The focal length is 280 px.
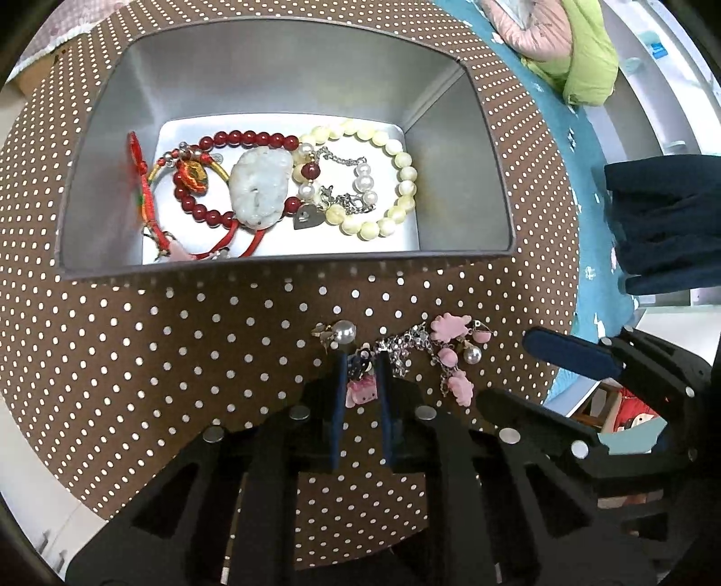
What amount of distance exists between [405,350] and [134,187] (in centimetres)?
15.3

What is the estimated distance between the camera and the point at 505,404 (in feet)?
0.293

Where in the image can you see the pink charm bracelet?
[433, 356]

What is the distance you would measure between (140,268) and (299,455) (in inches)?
2.39

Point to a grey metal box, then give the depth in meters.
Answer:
(289, 135), 0.112 meters

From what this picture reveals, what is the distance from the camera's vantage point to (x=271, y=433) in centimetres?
6.6

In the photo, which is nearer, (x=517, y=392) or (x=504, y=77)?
(x=517, y=392)

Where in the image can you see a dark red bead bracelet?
(216, 180)

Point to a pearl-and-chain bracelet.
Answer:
(347, 189)

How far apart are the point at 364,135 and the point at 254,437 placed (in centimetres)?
14.8

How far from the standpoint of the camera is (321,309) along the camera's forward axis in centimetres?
12.9

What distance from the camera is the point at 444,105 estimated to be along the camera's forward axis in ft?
0.346

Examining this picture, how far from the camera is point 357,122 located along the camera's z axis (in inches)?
5.31

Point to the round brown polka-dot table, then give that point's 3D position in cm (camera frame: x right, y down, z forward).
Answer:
(135, 361), at (-10.8, 3.3, 9.7)

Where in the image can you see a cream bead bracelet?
(392, 180)

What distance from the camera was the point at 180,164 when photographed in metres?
0.095

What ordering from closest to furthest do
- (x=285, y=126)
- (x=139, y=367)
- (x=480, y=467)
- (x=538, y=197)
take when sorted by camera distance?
(x=480, y=467)
(x=139, y=367)
(x=285, y=126)
(x=538, y=197)

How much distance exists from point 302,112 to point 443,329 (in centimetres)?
14.2

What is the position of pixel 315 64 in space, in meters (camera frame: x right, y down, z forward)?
(-0.020, -0.100, 0.090)

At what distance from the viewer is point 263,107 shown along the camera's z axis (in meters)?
0.116

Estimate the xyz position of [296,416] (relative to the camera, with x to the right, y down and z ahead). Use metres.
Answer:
(-0.019, 0.037, 0.075)

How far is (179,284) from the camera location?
107 millimetres
